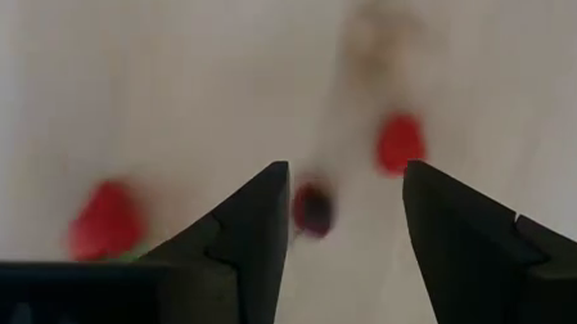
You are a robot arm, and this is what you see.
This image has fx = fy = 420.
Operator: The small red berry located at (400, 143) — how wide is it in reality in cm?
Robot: 2.4 centimetres.
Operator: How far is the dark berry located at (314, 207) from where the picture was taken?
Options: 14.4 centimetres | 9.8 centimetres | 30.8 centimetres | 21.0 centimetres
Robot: 21.0 centimetres
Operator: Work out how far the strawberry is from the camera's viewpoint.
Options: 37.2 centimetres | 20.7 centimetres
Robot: 20.7 centimetres
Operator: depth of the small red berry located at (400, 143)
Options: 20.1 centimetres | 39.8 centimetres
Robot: 20.1 centimetres
